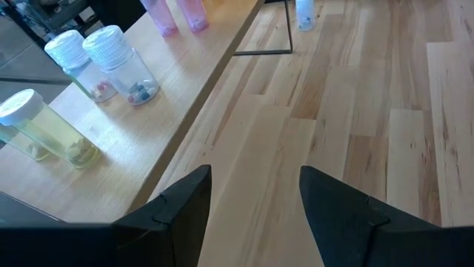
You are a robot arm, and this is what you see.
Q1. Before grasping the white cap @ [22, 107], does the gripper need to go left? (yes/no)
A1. yes

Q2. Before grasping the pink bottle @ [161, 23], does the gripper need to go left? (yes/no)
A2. yes

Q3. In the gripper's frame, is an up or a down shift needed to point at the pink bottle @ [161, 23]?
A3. It's up in the gripper's frame.

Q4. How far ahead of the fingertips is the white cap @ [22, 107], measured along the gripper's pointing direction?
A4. Something like 4.5 cm.

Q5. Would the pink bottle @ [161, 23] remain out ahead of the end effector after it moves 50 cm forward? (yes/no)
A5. no

